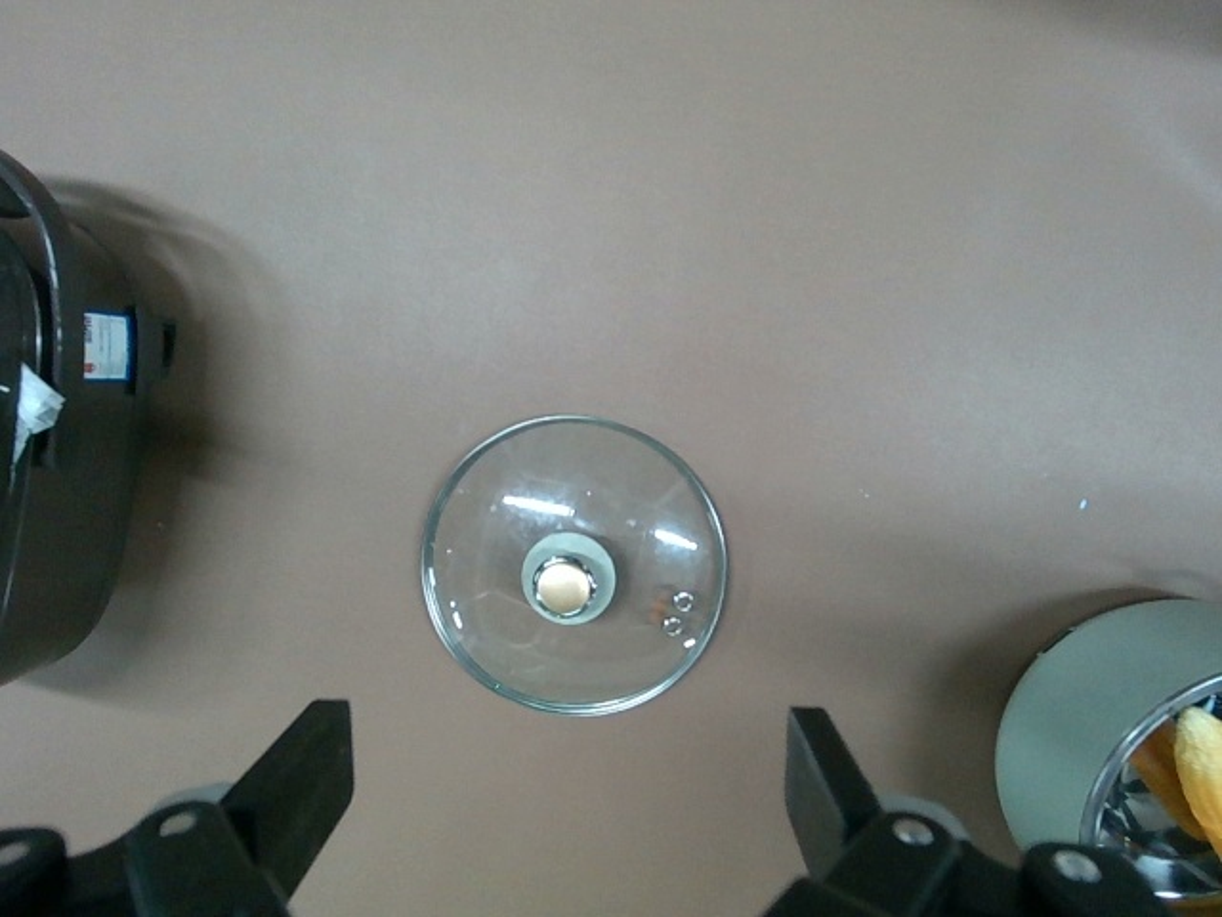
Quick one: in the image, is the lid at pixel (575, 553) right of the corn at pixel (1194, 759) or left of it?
left

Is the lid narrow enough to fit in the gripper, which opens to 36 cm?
yes

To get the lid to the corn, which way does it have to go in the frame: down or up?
down

